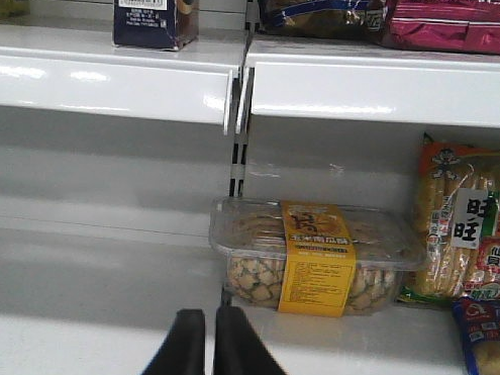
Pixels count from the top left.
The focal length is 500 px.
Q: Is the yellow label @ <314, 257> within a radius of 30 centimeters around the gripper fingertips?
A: Nope
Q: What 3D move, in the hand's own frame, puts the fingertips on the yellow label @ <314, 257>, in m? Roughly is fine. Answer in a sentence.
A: The TCP reaches the yellow label @ <314, 257> after a tool-frame translation of 0.12 meters right, 0.15 meters down and 0.37 meters forward.
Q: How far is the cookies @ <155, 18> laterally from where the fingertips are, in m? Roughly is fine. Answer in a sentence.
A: Lining my fingers up with the cookies @ <155, 18> takes a sideways move of 0.03 meters left.
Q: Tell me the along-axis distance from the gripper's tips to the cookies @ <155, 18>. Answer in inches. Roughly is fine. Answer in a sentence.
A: The approach depth from the fingertips to the cookies @ <155, 18> is about 10 inches.
